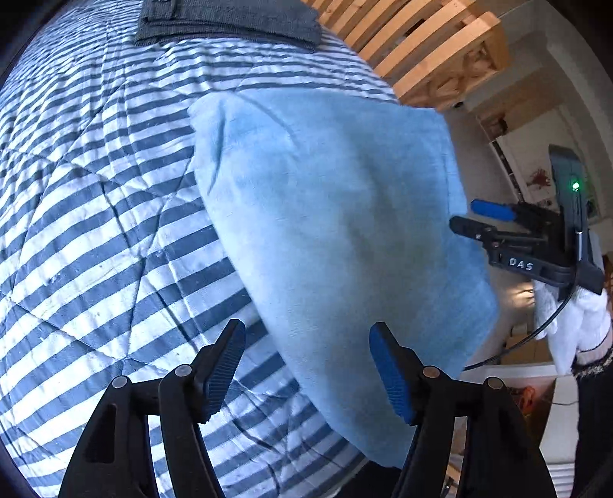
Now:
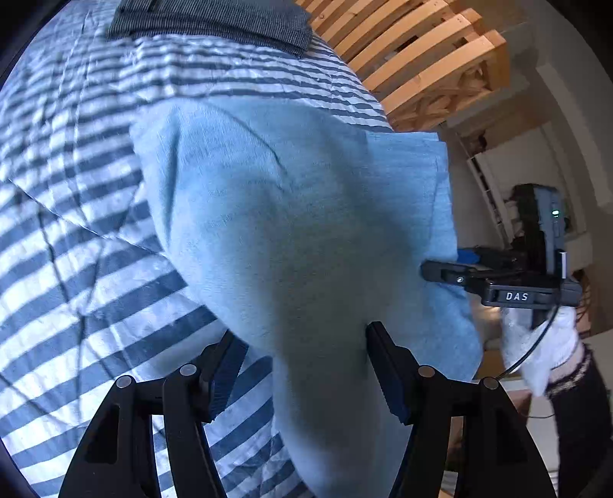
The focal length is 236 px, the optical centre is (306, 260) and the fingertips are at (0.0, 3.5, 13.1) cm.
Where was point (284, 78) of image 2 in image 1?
[302, 71]
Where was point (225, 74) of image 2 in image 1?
[250, 70]
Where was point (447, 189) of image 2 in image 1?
[452, 154]
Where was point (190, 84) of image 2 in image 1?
[222, 80]
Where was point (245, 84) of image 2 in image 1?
[268, 78]
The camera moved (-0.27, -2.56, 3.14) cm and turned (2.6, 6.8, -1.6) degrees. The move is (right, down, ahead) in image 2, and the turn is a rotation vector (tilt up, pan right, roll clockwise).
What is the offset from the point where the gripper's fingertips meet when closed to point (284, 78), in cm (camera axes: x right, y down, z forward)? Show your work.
In image 1: (302, 71)
Lens distortion: too large to triangulate
Depth by eye ~ 19.1 cm
Right of the camera ~ -2.3 cm
Down from the camera ~ -18.8 cm
From the fingertips = (right, down, depth) - fingertips = (-2.3, -18.8, 19.1) - (0.0, 3.5, 13.1) = (-2.3, -22.3, 6.0) cm
Would closing now pinch that exact spot? no
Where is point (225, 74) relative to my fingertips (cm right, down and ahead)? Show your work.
In image 1: (250, 70)
Lens distortion: too large to triangulate
Depth by eye ~ 15.0 cm
Right of the camera ~ -7.1 cm
Down from the camera ~ -16.3 cm
From the fingertips = (right, down, depth) - fingertips = (-7.1, -16.3, 15.0) - (0.0, 3.5, 13.1) = (-7.1, -19.8, 1.9) cm
Would closing now pinch that exact spot? no
